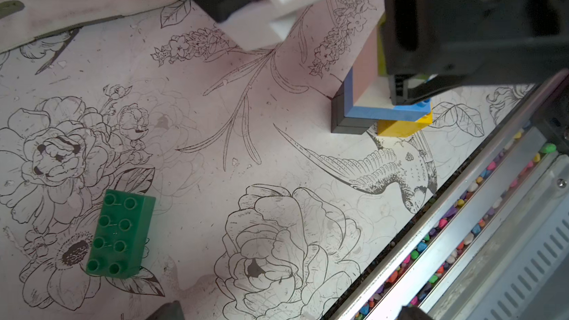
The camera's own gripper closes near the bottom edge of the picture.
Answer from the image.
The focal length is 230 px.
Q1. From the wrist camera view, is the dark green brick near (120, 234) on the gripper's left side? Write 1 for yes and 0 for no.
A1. 1

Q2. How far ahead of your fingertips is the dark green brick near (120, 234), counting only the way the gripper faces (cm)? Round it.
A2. approximately 9 cm

